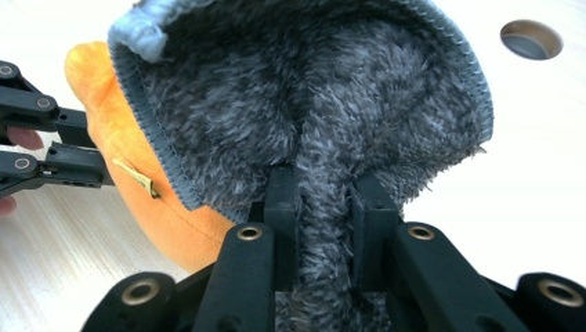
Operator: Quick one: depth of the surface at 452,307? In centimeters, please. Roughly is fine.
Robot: Roughly 5 cm from the viewpoint.
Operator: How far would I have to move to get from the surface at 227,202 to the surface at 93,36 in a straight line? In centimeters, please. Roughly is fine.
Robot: 29 cm or so.
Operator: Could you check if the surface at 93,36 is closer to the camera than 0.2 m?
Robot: no
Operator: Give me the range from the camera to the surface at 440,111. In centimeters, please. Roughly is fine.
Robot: 9 cm, roughly.
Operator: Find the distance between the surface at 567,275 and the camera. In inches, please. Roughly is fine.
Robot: Approximately 7 in.
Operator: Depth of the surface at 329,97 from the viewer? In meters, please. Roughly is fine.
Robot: It's roughly 0.09 m from the lens.
